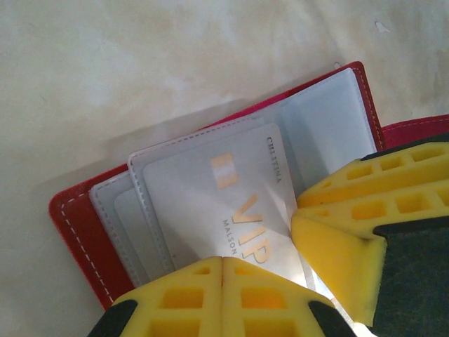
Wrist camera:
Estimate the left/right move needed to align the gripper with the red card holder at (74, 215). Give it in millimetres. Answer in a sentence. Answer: To line the gripper up with the red card holder at (74, 215), it needs to move 44 mm to the left.
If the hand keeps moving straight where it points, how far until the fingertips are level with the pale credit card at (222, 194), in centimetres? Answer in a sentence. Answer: The approach depth from the fingertips to the pale credit card at (222, 194) is about 1.5 cm.
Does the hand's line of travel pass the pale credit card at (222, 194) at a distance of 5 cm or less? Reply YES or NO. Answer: YES.
